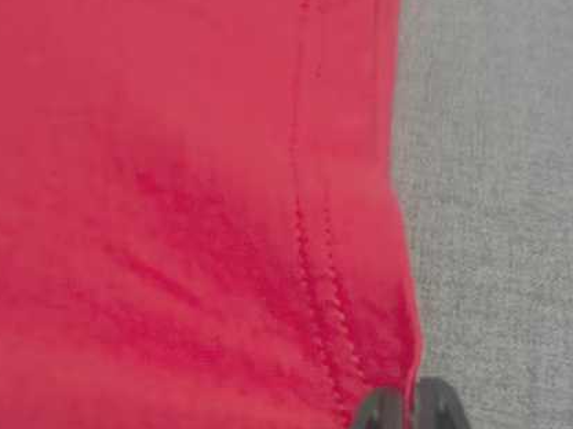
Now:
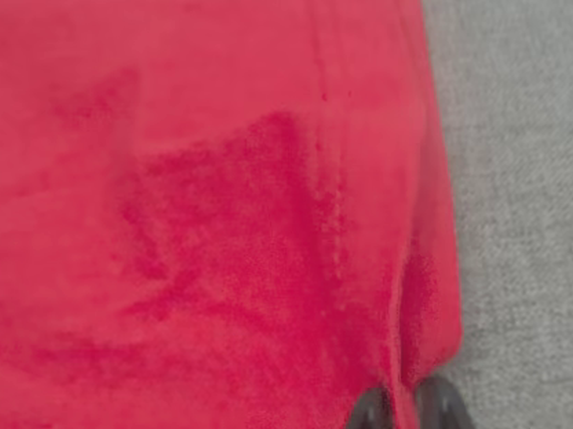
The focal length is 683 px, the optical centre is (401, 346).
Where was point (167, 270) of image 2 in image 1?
[107, 225]
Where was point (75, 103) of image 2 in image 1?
[73, 49]
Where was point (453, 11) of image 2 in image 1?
[423, 84]
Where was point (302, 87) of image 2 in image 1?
[280, 106]
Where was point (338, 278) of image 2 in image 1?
[265, 274]
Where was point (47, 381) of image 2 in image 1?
out of view
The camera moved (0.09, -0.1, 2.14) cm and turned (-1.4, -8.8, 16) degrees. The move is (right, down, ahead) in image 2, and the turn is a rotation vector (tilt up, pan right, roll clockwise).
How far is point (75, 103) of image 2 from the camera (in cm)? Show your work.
Match in image 1: (73, 49)
Lens distortion: small
Without the rotation = (73, 49) rotated by (1.4, 8.8, -16) degrees = (125, 132)
Shift in x = 125 - 75 = 50 px
Pixels from centre = 125 - 401 = -276 px
Depth = (focal length * move right - pixels from centre * move ahead) / shift = (683 * 0.09 - (-276) * 2.14) / 50 = (61.47 - (-590.64)) / 50 = 652.11 / 50 = 13.0 cm
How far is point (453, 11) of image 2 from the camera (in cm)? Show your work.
Match in image 1: (423, 84)
Lens distortion: small
Without the rotation = (423, 84) rotated by (1.4, 8.8, -16) degrees = (451, 52)
Shift in y = 52 - 11 = 41 px
Pixels from centre = 52 - 346 = -294 px
Depth = (focal length * move down - pixels from centre * move ahead) / shift = (683 * (-0.1) - (-294) * 2.14) / 41 = (-68.3 - (-629.16)) / 41 = 560.86 / 41 = 13.7 cm
